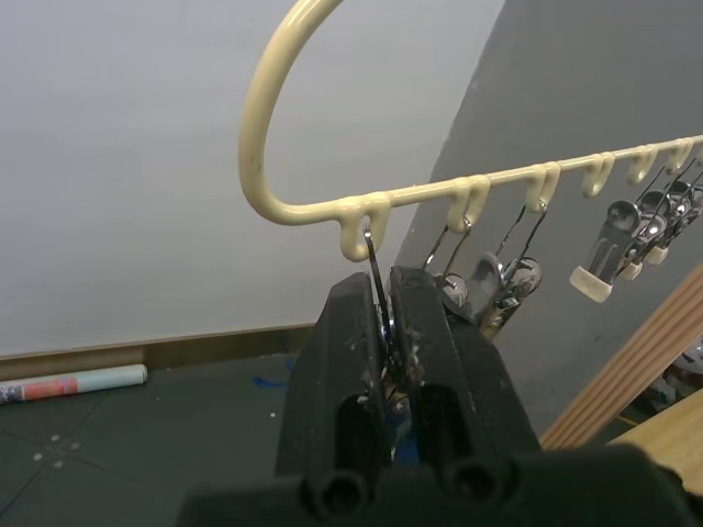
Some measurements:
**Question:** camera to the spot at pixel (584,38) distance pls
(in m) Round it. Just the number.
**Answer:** 0.68

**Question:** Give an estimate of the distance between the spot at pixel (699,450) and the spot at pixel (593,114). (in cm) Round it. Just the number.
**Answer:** 50

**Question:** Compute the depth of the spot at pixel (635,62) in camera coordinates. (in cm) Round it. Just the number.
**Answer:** 62

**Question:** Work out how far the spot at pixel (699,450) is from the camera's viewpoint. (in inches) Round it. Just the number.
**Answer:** 18

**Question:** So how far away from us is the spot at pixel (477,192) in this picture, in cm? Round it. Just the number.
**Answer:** 13

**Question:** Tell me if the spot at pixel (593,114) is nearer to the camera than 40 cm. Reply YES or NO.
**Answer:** NO.

